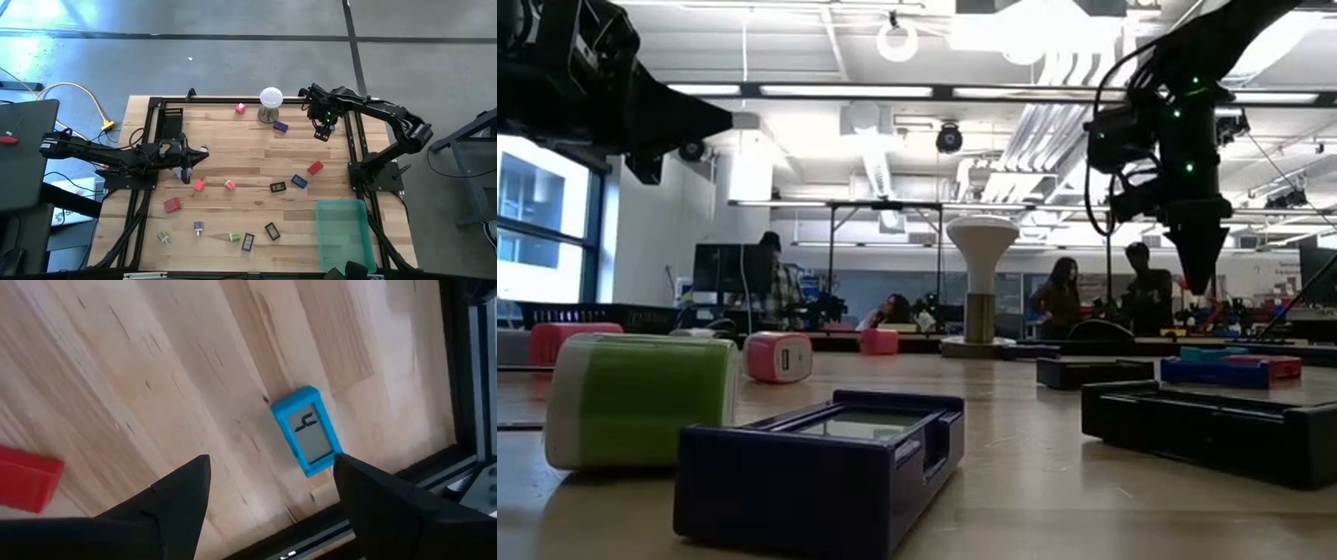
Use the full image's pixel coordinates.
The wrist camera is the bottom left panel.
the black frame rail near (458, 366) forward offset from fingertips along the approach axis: 9.8 cm.
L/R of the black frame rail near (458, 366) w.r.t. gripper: Right.
